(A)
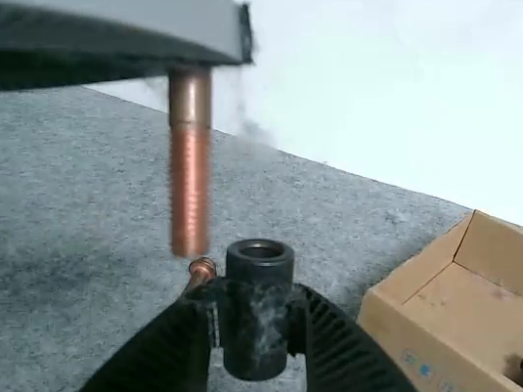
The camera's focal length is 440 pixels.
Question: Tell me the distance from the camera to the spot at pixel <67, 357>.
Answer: 0.253 m

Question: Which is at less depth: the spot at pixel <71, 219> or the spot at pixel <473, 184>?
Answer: The spot at pixel <71, 219>

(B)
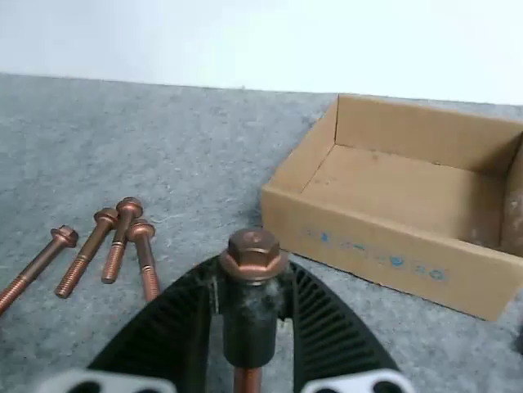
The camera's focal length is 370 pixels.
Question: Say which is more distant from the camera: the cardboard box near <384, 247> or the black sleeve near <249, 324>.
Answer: The cardboard box

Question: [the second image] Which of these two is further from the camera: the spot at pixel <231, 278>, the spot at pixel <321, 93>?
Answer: The spot at pixel <321, 93>

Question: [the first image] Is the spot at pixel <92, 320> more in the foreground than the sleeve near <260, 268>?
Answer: No

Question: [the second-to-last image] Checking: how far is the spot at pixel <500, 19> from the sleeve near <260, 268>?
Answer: 0.380 m

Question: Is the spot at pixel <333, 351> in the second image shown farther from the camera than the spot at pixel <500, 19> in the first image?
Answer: No

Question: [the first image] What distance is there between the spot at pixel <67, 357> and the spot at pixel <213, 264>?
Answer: 0.109 m

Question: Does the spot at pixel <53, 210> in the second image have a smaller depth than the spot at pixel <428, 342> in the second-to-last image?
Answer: No

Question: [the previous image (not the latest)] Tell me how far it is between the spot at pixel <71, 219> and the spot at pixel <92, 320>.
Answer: 0.121 m

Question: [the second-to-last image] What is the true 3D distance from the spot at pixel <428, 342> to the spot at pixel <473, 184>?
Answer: 0.265 m

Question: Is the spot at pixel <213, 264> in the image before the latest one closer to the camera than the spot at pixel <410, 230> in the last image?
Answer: No

